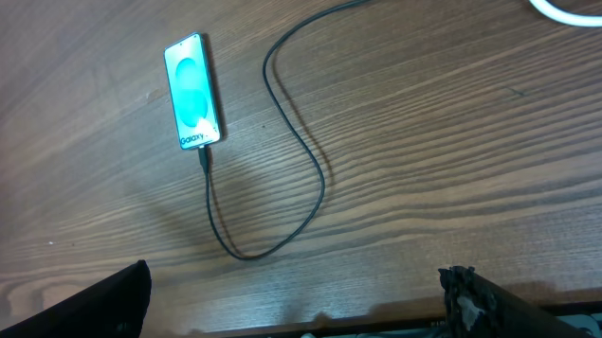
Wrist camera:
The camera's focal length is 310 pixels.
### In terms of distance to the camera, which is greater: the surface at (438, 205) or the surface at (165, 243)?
The surface at (165, 243) is farther.

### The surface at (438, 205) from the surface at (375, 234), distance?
70 millimeters or so.

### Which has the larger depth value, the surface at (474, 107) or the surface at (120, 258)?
The surface at (120, 258) is farther.

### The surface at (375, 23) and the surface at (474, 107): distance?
Close to 131 millimeters.

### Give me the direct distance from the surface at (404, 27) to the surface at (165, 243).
I'd say 419 millimeters.

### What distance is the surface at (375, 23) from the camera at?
That's 319 millimeters.

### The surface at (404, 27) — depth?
308 millimeters.

